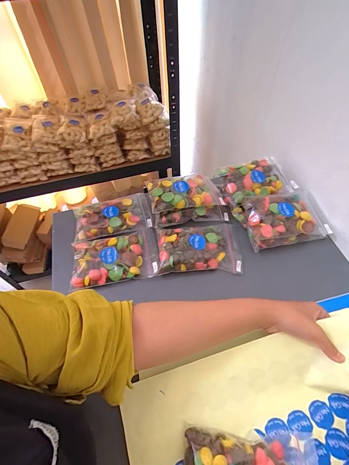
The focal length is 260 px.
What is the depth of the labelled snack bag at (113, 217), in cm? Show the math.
Edges: (75, 227), (150, 209)
Actual size ≈ 15.3 cm
Apparent size = √((150 - 75)² + (227 - 209)²) = 77 px
Depth = focal length × actual size / apparent size = 260 × 15.3 / 77 = 51.7 cm
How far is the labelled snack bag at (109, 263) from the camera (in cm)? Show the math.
Edges: (73, 266), (158, 251)
Actual size ≈ 14.9 cm
Apparent size = √((158 - 73)² + (266 - 251)²) = 86 px
Depth = focal length × actual size / apparent size = 260 × 14.9 / 86 = 45.0 cm
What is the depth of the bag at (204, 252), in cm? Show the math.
Edges: (158, 252), (239, 248)
Actual size ≈ 14.1 cm
Apparent size = √((239 - 158)² + (252 - 248)²) = 81 px
Depth = focal length × actual size / apparent size = 260 × 14.1 / 81 = 45.3 cm
